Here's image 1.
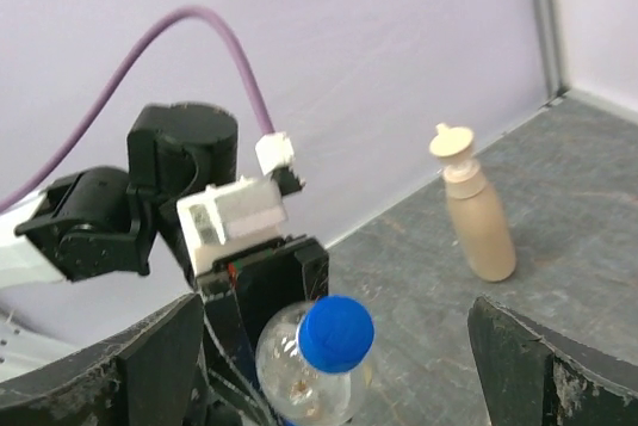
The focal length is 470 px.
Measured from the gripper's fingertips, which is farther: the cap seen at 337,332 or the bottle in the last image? bottle
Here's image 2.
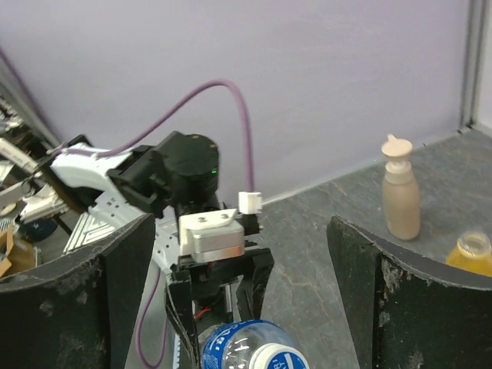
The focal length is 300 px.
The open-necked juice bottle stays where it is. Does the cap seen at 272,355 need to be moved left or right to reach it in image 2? right
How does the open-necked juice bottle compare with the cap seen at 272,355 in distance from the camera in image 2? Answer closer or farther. farther
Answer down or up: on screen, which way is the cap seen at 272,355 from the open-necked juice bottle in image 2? down
